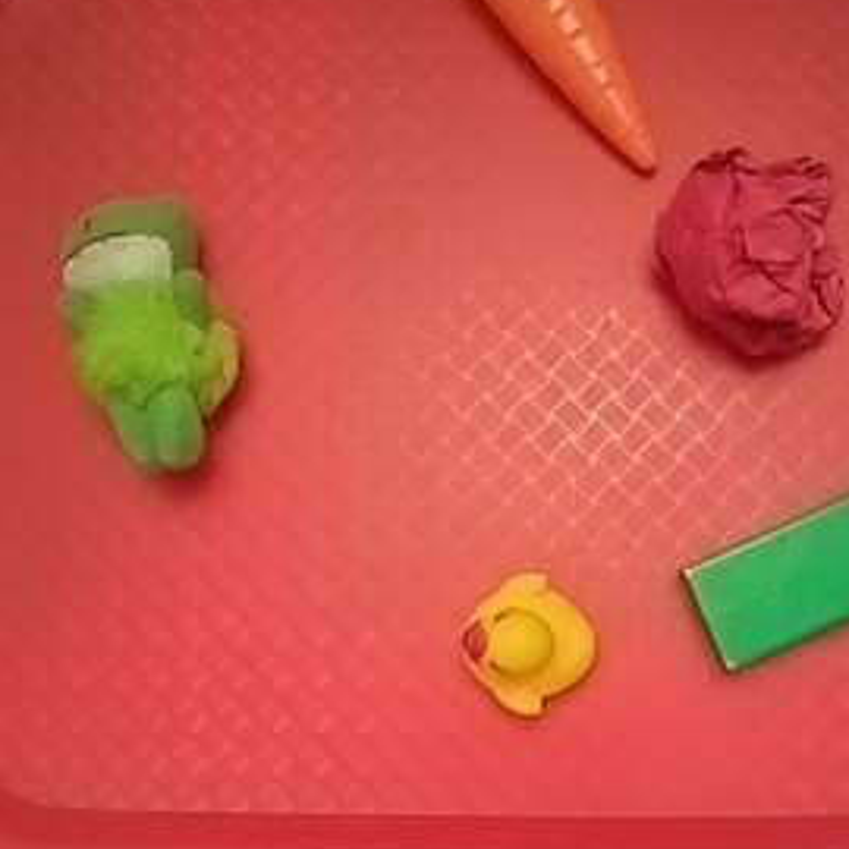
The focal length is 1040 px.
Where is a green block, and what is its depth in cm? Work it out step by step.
Location: (809, 573)
Opposite edges: (789, 524), (835, 627)
Size in the image = √((835 − 789)² + (627 − 524)²) = 113 px
Actual size ≈ 3.1 cm
Depth = focal length × actual size / size in the image = 1040 × 3.1 / 113 = 28.5 cm
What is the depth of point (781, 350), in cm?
28.7
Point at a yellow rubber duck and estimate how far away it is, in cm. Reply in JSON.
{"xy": [529, 643], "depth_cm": 27.8}
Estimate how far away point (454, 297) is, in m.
0.301
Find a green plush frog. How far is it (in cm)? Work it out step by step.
Location: (146, 325)
Opposite edges: (74, 364), (218, 308)
Size in the image = √((218 − 74)² + (364 − 308)²) = 155 px
Actual size ≈ 4.2 cm
Depth = focal length × actual size / size in the image = 1040 × 4.2 / 155 = 28.2 cm
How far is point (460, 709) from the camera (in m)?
0.289
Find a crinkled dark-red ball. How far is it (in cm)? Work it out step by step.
Location: (749, 246)
Opposite edges: (748, 152), (748, 356)
Size in the image = 356 − 152 = 204 px
Actual size ≈ 5.3 cm
Depth = focal length × actual size / size in the image = 1040 × 5.3 / 204 = 27.0 cm
